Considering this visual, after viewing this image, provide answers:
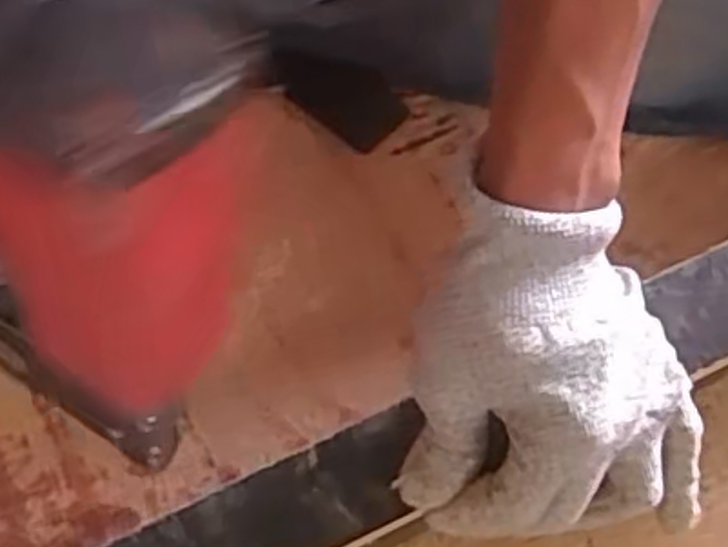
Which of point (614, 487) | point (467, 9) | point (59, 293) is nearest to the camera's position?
point (59, 293)

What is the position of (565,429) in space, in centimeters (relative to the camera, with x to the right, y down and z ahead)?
(7.5, 5.8, 36.9)

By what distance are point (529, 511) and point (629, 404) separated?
2.24 inches

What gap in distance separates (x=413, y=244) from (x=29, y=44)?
25.1 cm

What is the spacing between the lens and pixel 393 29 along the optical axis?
1.661 feet

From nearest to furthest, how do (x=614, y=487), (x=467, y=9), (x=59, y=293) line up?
(x=59, y=293), (x=614, y=487), (x=467, y=9)

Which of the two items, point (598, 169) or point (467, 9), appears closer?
point (598, 169)

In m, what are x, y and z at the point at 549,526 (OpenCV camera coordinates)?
(0.077, 0.104, 0.407)

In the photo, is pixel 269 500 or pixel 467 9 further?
pixel 467 9

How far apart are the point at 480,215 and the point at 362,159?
186 mm

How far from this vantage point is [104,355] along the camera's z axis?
368 mm

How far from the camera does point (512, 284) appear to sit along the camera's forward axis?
14.87 inches

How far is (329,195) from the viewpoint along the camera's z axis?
55.2cm

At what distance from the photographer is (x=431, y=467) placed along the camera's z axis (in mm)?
412

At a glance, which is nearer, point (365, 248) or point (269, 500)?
point (269, 500)

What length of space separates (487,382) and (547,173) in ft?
0.262

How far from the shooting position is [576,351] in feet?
1.224

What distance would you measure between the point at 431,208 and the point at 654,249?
0.119 m

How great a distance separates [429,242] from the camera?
53.0 cm

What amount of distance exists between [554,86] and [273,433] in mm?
238

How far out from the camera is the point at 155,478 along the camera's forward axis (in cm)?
50.6

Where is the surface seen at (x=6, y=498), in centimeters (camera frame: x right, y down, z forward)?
(-17.5, 11.2, 51.4)

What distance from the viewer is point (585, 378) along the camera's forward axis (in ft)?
1.216
